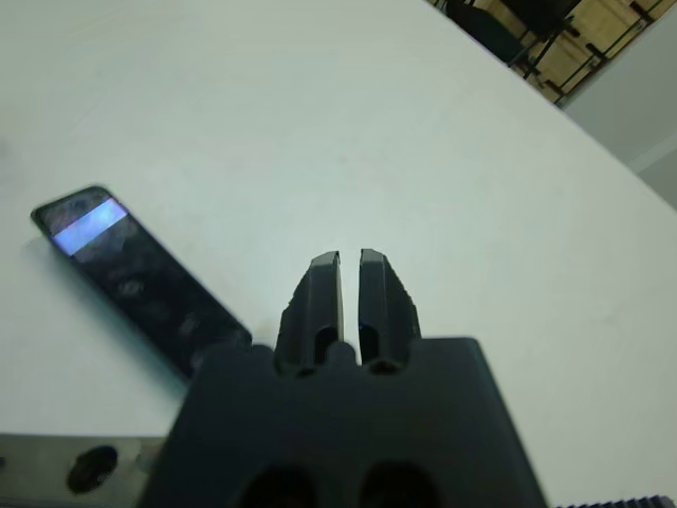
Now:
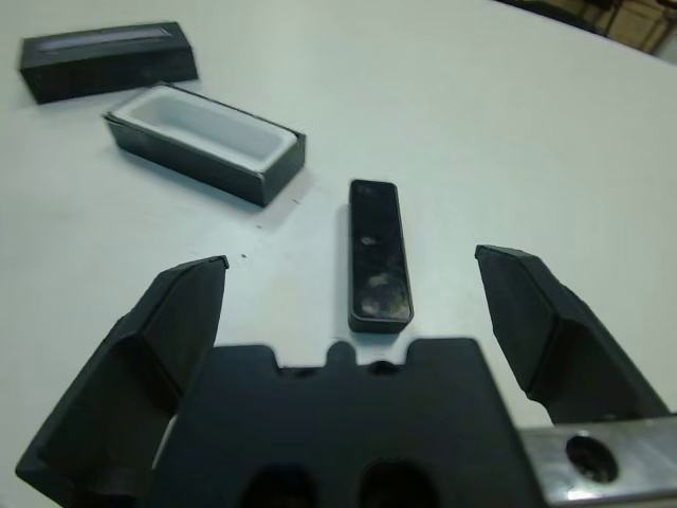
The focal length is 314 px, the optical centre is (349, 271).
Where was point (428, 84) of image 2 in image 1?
[270, 58]
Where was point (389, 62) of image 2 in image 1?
[232, 16]
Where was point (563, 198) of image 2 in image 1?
[364, 239]
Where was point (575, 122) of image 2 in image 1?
[424, 151]
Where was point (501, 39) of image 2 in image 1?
[392, 34]
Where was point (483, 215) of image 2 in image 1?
[250, 247]
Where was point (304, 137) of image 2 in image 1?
out of view
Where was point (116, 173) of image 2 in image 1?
out of view
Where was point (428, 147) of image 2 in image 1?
[222, 141]
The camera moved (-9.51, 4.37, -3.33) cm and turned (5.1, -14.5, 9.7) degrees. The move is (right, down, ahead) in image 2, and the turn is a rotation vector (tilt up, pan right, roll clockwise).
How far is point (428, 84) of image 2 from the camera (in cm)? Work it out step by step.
Match in image 1: (270, 58)
Lens distortion: small
Corrected for the turn = (270, 58) rotated by (-5.1, 14.5, -9.7) degrees = (324, 112)
Disparity in x = 324 − 428 = -104 px
Pixels from centre = 324 − 349 = -25 px
Depth = (focal length × move right − pixels from centre × move ahead) ÷ disparity = (314 × (-9.51) − (-25) × (-3.33)) ÷ (-104) = (-2986.14 − 83.25) ÷ (-104) = -3069.39 ÷ (-104) = 29.5 cm
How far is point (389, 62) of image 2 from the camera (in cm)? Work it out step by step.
Match in image 1: (232, 16)
Lens distortion: small
Corrected for the turn = (232, 16) rotated by (-5.1, 14.5, -9.7) degrees = (287, 88)
Disparity in x = 287 − 389 = -102 px
Pixels from centre = 287 − 349 = -62 px
Depth = (focal length × move right − pixels from centre × move ahead) ÷ disparity = (314 × (-9.51) − (-62) × (-3.33)) ÷ (-102) = (-2986.14 − 206.46) ÷ (-102) = -3192.6 ÷ (-102) = 31.3 cm
